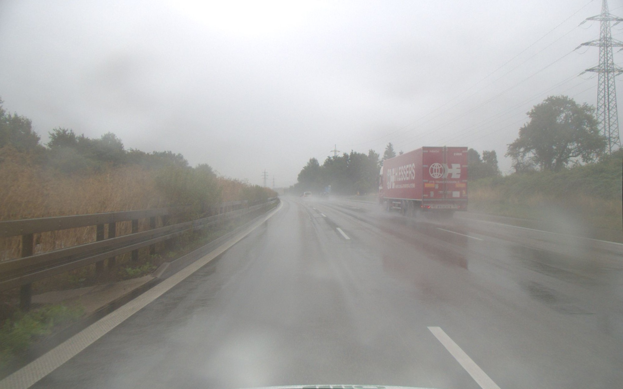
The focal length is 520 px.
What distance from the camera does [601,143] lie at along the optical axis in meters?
72.2

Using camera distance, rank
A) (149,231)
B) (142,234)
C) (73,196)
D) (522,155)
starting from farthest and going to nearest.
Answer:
(522,155) → (149,231) → (142,234) → (73,196)

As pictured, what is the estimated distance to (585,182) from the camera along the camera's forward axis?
35263 mm

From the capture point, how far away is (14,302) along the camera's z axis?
6543 mm

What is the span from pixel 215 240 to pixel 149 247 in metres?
3.75

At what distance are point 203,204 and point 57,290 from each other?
687 cm

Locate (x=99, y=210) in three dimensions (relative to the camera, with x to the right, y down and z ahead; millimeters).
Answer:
(-4009, 340, 9658)

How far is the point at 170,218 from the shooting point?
13.9 m

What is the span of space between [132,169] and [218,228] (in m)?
5.50

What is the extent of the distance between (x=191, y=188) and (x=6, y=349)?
1094cm

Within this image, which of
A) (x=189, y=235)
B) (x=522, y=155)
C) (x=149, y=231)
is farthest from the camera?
(x=522, y=155)

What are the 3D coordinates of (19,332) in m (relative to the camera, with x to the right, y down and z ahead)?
(-3.02, 1.37, 5.34)

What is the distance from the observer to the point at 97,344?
537 centimetres

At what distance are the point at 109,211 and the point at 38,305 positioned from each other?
12.8 feet

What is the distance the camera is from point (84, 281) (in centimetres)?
892

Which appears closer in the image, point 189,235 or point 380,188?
point 189,235

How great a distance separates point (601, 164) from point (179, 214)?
32.1 m

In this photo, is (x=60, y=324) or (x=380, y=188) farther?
(x=380, y=188)

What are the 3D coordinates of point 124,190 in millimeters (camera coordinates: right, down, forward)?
(-4058, -27, 11071)

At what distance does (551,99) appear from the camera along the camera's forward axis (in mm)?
76953

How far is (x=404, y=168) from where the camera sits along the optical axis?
28.9 metres

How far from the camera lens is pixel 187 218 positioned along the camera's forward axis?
1449 centimetres
